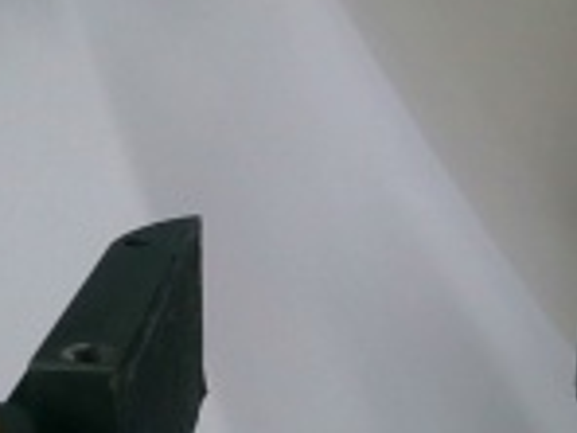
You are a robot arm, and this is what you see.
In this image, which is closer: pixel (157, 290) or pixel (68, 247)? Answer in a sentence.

In this photo, of pixel (157, 290) and pixel (68, 247), the one closer to the camera is pixel (157, 290).

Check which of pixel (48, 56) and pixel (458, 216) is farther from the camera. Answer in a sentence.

Of pixel (48, 56) and pixel (458, 216), the more remote from the camera is pixel (48, 56).

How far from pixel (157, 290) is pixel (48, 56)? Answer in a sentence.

The distance separating pixel (48, 56) and pixel (157, 290) is roughly 268 mm.

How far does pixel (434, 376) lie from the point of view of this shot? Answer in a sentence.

Seen from the camera, pixel (434, 376) lies at a depth of 224 mm.

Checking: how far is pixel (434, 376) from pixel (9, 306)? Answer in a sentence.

A string stretched from pixel (434, 376) to pixel (9, 306) would measure 139 mm.

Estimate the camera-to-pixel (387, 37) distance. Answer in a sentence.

The camera is separated from pixel (387, 37) by 263 mm.

